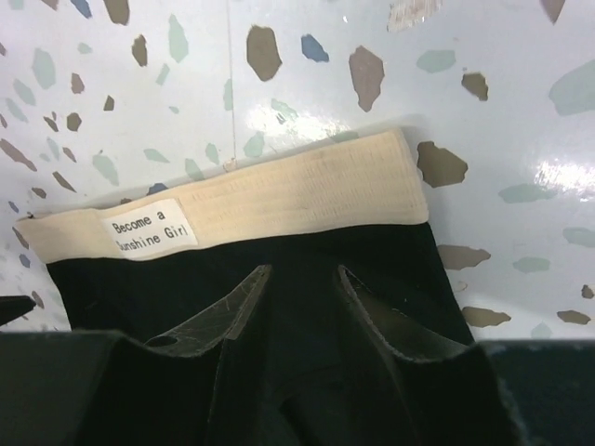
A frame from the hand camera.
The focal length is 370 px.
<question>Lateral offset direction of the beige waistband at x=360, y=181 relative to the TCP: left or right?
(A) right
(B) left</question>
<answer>A</answer>
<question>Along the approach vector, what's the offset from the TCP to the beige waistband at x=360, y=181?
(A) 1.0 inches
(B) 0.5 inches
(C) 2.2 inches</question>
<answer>A</answer>
